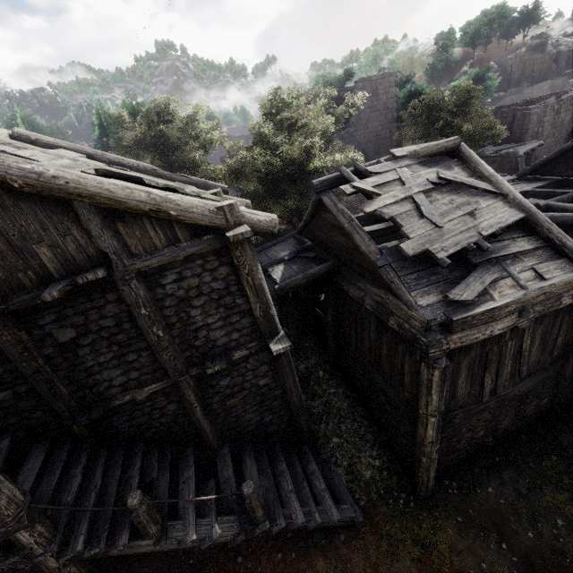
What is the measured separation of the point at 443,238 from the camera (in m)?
7.05

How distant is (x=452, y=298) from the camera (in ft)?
21.2

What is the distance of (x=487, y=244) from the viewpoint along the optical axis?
714 centimetres

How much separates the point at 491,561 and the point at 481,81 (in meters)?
104

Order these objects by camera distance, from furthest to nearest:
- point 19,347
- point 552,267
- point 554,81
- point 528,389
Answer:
point 554,81 > point 528,389 > point 552,267 > point 19,347

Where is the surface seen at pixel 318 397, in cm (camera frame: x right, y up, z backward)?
(123, -427, -1105)

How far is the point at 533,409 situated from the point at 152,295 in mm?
11209

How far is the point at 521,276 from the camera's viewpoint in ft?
23.5

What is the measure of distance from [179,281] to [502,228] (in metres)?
8.73

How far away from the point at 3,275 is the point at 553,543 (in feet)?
43.8

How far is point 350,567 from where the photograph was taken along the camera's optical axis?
7207 millimetres

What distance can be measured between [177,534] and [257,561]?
315 centimetres

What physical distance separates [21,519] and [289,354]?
5.70m

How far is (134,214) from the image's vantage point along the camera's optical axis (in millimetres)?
5516

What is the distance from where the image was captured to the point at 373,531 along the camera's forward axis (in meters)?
7.67

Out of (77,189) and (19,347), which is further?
(19,347)

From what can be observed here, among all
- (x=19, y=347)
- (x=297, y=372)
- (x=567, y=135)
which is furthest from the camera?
(x=567, y=135)

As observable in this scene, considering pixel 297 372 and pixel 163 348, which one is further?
pixel 297 372

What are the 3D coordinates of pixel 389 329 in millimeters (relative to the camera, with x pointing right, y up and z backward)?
(2804, -1153, -7770)

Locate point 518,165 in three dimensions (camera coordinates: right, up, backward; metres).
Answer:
(16.24, 8.48, -20.03)

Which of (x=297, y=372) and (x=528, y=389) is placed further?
(x=297, y=372)

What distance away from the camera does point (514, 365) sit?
760 centimetres

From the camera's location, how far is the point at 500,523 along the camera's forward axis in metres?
7.41
